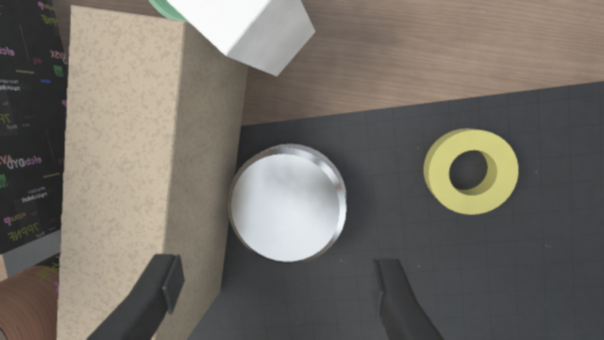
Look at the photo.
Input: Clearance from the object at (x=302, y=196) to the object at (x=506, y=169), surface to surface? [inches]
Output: 2.3
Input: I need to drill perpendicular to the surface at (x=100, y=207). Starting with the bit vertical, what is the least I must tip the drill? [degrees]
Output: 0
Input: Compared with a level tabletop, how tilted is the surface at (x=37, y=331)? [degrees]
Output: 90
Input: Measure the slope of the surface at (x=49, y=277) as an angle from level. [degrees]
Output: 90
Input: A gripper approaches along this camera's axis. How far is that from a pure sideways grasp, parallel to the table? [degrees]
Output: 78
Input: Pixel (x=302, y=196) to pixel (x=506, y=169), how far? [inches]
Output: 5.5
